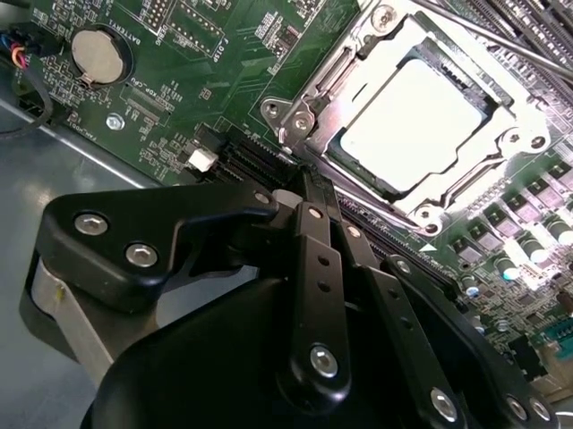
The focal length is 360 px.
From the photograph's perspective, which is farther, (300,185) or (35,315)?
(300,185)

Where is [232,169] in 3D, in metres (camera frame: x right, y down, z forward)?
(-0.024, -0.019, 0.159)

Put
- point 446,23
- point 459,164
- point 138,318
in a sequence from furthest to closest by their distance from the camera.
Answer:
point 459,164
point 446,23
point 138,318

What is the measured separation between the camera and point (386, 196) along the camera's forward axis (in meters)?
0.161

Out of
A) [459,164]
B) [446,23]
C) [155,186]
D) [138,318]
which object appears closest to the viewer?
[138,318]

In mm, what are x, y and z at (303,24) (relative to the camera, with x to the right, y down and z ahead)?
(7, -69, 130)

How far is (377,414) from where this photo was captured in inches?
2.66

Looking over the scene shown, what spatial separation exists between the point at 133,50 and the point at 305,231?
102mm

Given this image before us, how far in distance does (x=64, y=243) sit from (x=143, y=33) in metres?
0.102

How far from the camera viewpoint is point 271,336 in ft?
0.246

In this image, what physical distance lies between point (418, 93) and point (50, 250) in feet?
0.412

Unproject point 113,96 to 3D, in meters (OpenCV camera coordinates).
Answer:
(-0.074, -0.050, 0.151)

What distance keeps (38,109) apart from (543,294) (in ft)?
0.866

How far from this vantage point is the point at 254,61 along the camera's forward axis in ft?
0.454

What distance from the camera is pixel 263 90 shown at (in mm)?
144

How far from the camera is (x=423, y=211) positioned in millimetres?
161

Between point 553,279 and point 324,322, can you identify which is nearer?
point 324,322

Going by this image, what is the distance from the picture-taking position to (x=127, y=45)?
0.139 m

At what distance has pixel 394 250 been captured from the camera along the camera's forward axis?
0.587ft

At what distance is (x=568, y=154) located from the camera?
0.147m

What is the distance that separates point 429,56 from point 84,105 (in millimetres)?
143

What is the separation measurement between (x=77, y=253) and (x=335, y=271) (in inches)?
2.35

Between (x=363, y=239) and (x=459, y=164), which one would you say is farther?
(x=459, y=164)
